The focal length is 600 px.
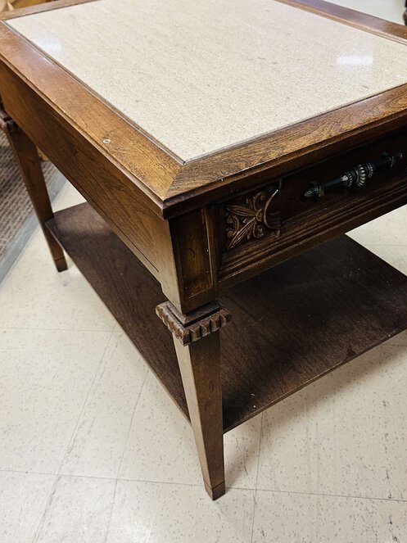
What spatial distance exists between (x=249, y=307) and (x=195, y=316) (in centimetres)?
39

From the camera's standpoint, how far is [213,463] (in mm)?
911

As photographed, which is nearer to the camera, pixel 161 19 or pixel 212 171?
pixel 212 171

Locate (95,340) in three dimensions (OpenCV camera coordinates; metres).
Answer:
(-0.23, 0.14, 1.27)

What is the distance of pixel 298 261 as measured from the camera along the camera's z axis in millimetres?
1165

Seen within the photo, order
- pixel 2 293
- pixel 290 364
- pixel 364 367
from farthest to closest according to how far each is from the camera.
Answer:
pixel 2 293 → pixel 364 367 → pixel 290 364

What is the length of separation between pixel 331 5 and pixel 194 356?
680 millimetres

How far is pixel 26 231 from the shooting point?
1593 mm

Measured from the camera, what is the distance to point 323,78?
2.53ft

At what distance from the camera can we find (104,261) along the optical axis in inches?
47.9

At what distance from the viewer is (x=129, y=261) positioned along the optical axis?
1209 millimetres

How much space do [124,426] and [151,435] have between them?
5cm

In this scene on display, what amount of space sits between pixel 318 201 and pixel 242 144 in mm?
142

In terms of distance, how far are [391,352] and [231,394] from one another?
42 cm

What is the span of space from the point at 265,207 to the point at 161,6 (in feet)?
1.93

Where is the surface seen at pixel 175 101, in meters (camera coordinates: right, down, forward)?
(-0.03, -0.21, 0.74)

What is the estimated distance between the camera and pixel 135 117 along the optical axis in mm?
717

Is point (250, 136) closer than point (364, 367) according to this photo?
Yes

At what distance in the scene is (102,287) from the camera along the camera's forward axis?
115 centimetres

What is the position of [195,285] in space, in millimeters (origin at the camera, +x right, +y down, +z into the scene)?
(-9, 15, 672)

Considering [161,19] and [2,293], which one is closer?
[161,19]

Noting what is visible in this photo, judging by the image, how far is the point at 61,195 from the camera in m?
1.77

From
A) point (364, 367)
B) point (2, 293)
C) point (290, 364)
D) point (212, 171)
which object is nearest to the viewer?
point (212, 171)
